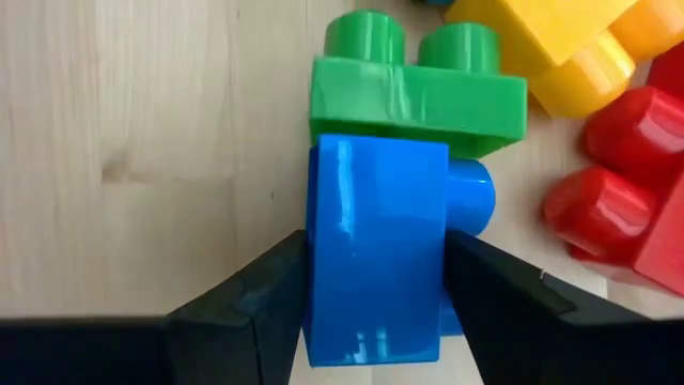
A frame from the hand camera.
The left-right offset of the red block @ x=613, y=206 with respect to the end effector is 7.4 cm to the right.
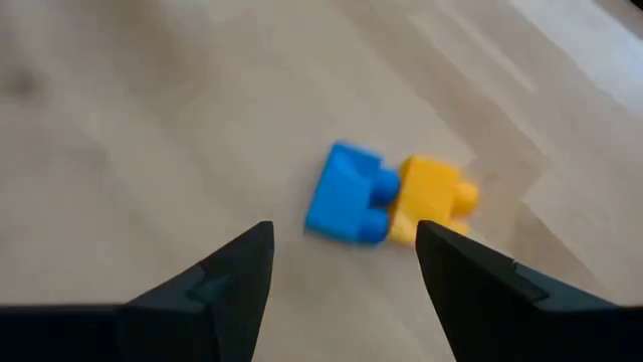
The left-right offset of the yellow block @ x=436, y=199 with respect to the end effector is 7.2 cm to the right.
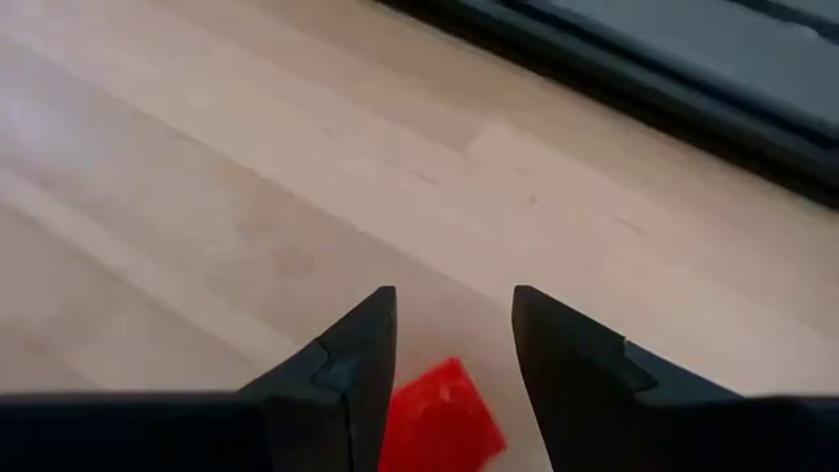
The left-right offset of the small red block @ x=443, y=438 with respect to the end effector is 0.2 cm to the left.
